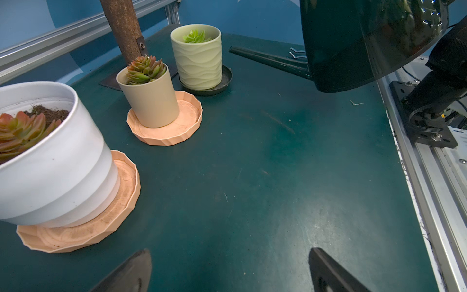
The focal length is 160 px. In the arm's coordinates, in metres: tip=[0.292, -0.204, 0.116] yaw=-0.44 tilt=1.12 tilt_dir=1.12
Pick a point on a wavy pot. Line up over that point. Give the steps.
Wavy pot: at (60, 180)
Going straight down, the gripper lands at: (231, 268)
Gap right in the picture ≈ -0.148 m
Gap up in the picture ≈ 0.053 m
Picture right, in the arm's axes = (cos(yaw), sin(yaw)) = (cos(-0.44), sin(-0.44)) = (0.905, -0.426)
Picture up, in the arm's axes = (-sin(yaw), cos(yaw)) = (0.426, 0.905)
Move = gap right × picture right + gap up × picture up = -0.148 × (0.905, -0.426) + 0.053 × (0.426, 0.905) = (-0.111, 0.111) m
Goal = tip + move = (0.292, -0.204) + (-0.111, 0.111) = (0.181, -0.093) m
Distance to move = √((-0.111)² + 0.111²) = 0.157 m
Lined up to begin with (within 0.02 m)? 0.157 ≥ 0.02, so no
